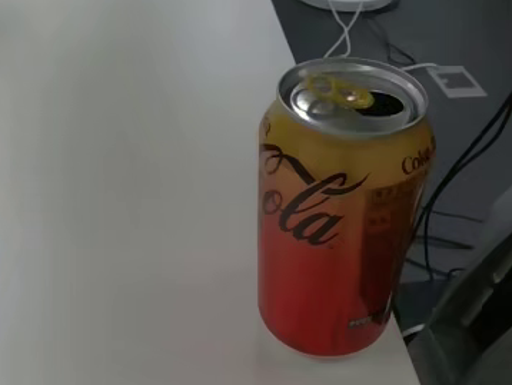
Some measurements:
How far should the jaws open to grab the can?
Around 62 millimetres
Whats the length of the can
Around 130 millimetres
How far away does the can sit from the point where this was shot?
Around 199 millimetres
